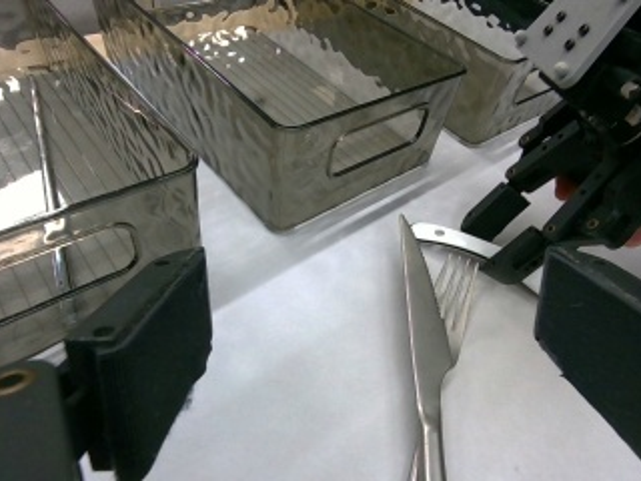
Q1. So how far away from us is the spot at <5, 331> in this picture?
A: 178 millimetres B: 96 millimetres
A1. A

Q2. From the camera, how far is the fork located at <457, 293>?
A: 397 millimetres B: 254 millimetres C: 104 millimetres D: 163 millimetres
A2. B

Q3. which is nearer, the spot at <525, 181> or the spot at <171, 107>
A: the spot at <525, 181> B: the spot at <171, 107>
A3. A

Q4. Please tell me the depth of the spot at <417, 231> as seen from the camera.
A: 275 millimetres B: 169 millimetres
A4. A

